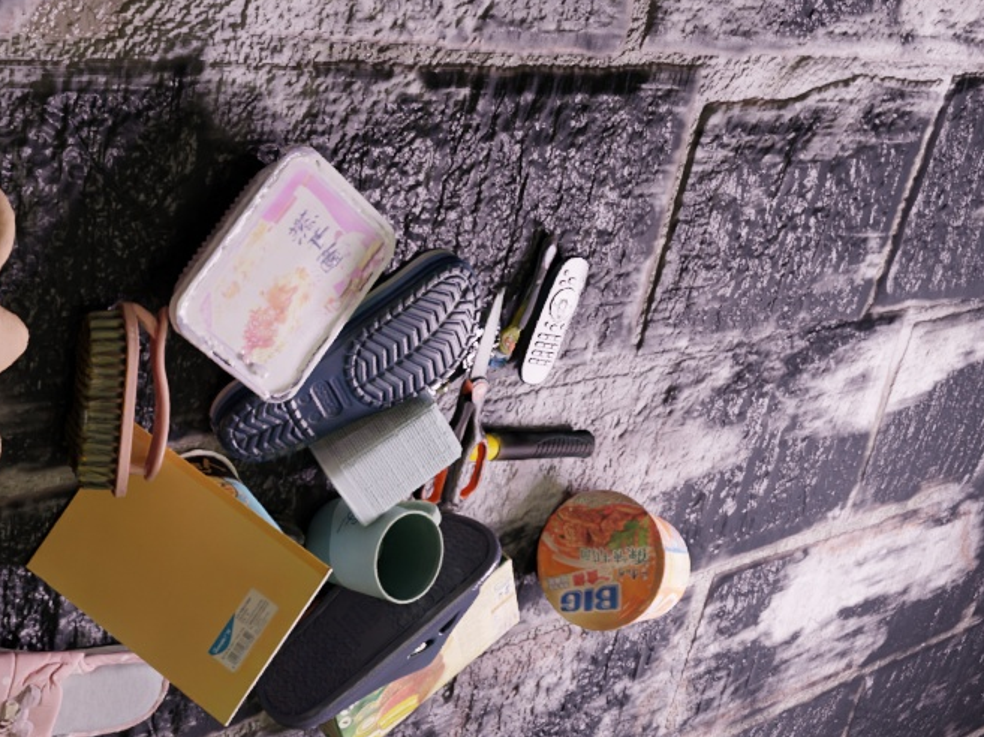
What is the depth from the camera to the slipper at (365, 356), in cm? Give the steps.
Opposite edges: (224, 450), (475, 279)
Actual span across the line of sight ≈ 25.4 cm
Span in pixels = sqrt((475 - 224)^2 + (450 - 279)^2) = 304 px
Focal length ≈ 1370 px
Distance from the camera = focal length * actual span / span in pixels = 1370 * 25.4 / 304 = 114.5 cm
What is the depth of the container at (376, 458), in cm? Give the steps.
Opposite edges: (333, 488), (447, 418)
Actual span across the line of sight ≈ 11.6 cm
Span in pixels = sqrt((447 - 333)^2 + (488 - 418)^2) = 134 px
Distance from the camera = focal length * actual span / span in pixels = 1370 * 11.6 / 134 = 118.6 cm
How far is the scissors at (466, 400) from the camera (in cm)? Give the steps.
Opposite edges: (503, 290), (421, 499)
Actual span across the line of sight ≈ 20.8 cm
Span in pixels = sqrt((503 - 421)^2 + (499 - 290)^2) = 225 px
Distance from the camera = focal length * actual span / span in pixels = 1370 * 20.8 / 225 = 126.6 cm
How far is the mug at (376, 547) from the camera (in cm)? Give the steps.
Opposite edges: (305, 547), (444, 547)
Actual span across the line of sight ≈ 12.7 cm
Span in pixels = 444 - 305 = 139 px
Distance from the camera = focal length * actual span / span in pixels = 1370 * 12.7 / 139 = 125.2 cm
